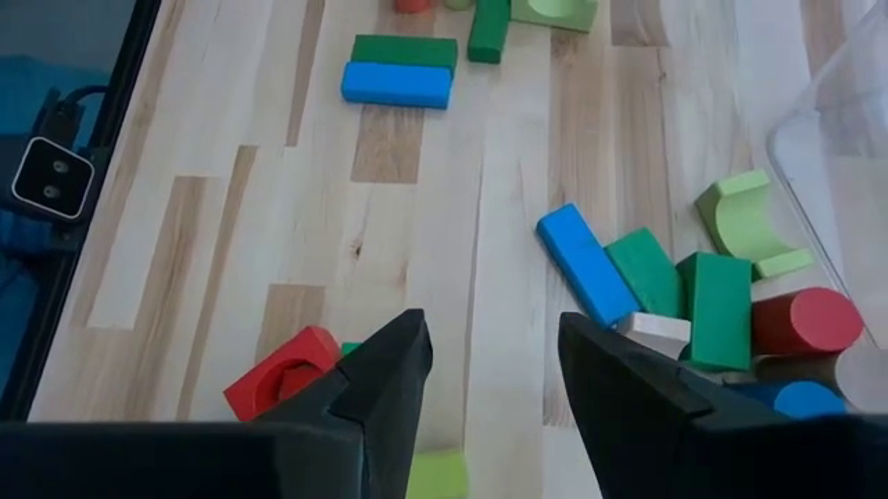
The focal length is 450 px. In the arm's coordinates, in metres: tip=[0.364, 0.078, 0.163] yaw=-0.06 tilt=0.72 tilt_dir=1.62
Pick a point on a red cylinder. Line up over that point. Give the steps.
Red cylinder: at (806, 320)
Going straight down, the gripper lands at: (497, 380)
Gap right in the image ≈ 0.142 m
Gap up in the image ≈ 0.022 m
Image right, in the arm's axes = (cos(yaw), sin(yaw)) = (cos(-0.06), sin(-0.06)) = (0.998, -0.060)
Image up, in the arm's axes = (-sin(yaw), cos(yaw)) = (0.060, 0.998)
Move = gap right × image right + gap up × image up = 0.142 × (0.998, -0.060) + 0.022 × (0.060, 0.998) = (0.143, 0.013) m
New position = tip + move = (0.364, 0.078) + (0.143, 0.013) = (0.507, 0.091) m
Length of the move = √(0.143² + 0.013²) = 0.144 m
Lined up to begin with (within 0.02 m)? 0.144 ≥ 0.02, so no
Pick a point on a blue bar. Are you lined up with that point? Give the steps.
Blue bar: at (378, 83)
Going straight down, the gripper lands at: (497, 380)
Gap right in the image ≈ -0.077 m
Gap up in the image ≈ 0.199 m
Image right, in the arm's axes = (cos(yaw), sin(yaw)) = (cos(-0.06), sin(-0.06)) = (0.998, -0.060)
Image up, in the arm's axes = (-sin(yaw), cos(yaw)) = (0.060, 0.998)
Move = gap right × image right + gap up × image up = -0.077 × (0.998, -0.060) + 0.199 × (0.060, 0.998) = (-0.065, 0.203) m
New position = tip + move = (0.364, 0.078) + (-0.065, 0.203) = (0.299, 0.281) m
Length of the move = √((-0.065)² + 0.203²) = 0.213 m
Lined up (within 0.02 m)? 0.213 ≥ 0.02, so no
